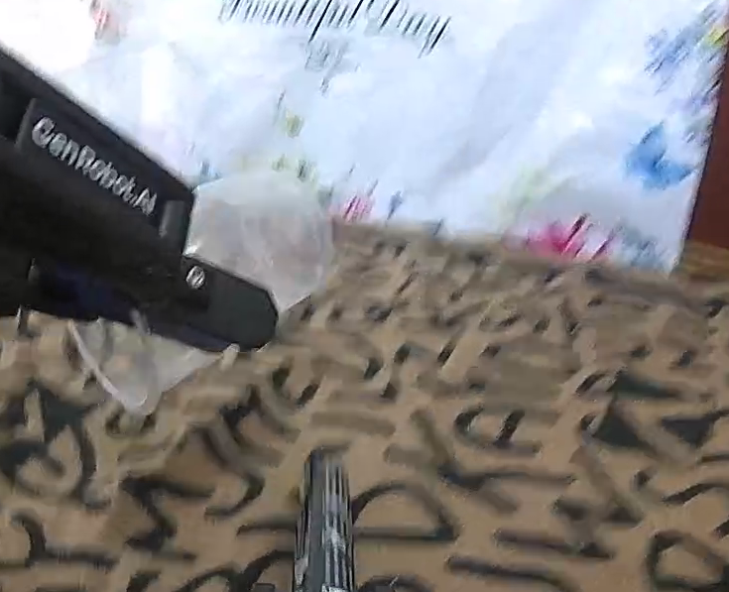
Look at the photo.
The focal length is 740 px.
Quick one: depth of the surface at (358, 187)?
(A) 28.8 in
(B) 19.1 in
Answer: B
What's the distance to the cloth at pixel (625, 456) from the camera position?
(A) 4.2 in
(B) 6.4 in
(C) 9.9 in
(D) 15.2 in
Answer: C
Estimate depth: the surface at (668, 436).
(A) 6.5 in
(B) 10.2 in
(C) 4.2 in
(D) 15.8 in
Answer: B
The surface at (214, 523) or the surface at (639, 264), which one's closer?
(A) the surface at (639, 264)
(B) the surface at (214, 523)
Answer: B
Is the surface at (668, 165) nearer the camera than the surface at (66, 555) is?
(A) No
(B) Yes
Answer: A
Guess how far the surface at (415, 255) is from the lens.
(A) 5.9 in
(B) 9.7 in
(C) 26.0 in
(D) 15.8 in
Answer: D
